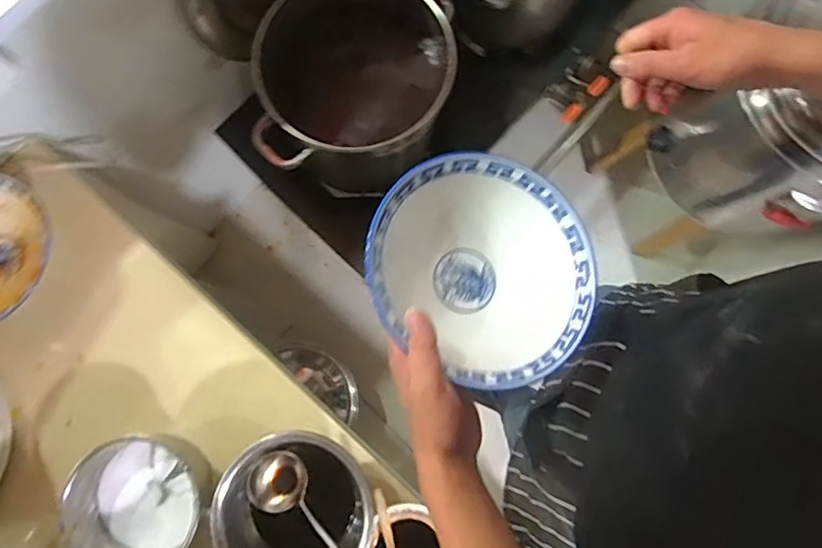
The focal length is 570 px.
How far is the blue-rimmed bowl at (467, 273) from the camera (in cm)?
49.1
